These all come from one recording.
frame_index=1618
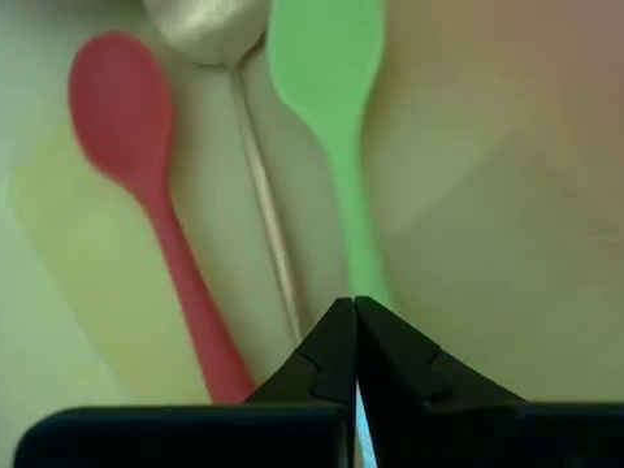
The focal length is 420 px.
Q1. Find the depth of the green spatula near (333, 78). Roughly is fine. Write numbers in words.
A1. Five inches

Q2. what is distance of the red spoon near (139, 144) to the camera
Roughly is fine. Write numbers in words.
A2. Six inches

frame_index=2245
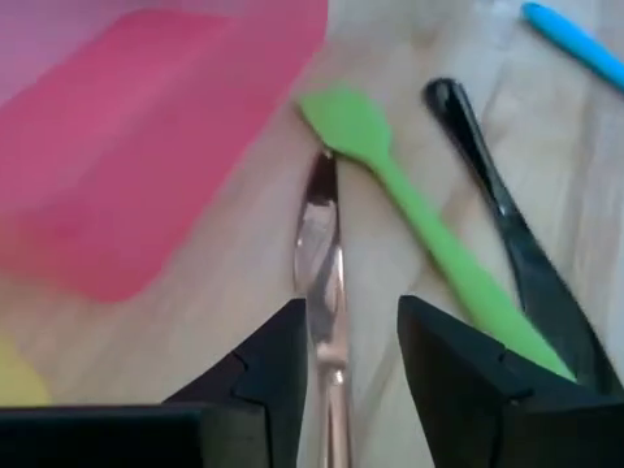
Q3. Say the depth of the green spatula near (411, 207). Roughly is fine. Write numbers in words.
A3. Seven inches

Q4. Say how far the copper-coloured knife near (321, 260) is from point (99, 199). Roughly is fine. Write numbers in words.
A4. Four inches

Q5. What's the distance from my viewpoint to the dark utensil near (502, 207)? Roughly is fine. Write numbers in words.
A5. Seven inches

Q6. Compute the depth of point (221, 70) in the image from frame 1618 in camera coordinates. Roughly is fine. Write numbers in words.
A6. Six inches

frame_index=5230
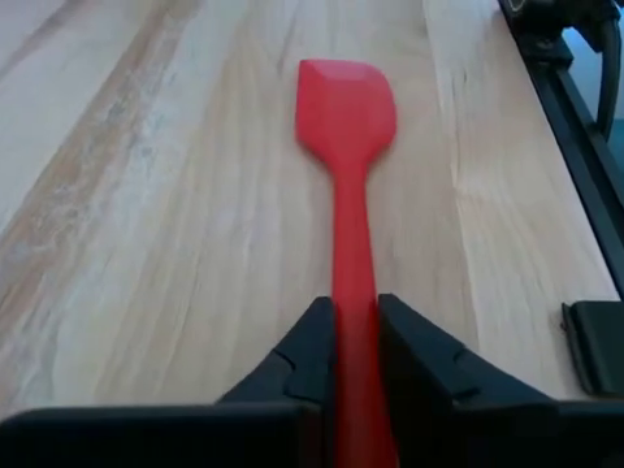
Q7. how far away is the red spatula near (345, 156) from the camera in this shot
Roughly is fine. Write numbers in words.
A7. Five inches

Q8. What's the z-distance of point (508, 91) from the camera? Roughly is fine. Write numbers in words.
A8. Five inches

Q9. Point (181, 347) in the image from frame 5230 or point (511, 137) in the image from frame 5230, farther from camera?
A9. Point (511, 137) in the image from frame 5230

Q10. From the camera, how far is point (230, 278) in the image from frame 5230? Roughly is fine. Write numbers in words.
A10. Four inches

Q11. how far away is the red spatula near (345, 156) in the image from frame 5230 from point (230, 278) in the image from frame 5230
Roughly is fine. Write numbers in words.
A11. Two inches

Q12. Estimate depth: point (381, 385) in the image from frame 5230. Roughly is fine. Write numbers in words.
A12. Three inches

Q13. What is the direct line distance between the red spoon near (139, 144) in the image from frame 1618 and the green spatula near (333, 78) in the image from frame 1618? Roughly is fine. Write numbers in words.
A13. Three inches

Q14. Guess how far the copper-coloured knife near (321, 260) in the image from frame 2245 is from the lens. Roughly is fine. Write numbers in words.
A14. Seven inches

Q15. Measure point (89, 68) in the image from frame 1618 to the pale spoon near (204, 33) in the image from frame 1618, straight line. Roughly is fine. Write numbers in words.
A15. Two inches

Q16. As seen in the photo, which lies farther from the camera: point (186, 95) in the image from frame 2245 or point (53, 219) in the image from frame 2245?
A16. Point (186, 95) in the image from frame 2245

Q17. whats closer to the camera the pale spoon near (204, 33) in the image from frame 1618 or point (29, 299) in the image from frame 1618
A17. The pale spoon near (204, 33) in the image from frame 1618

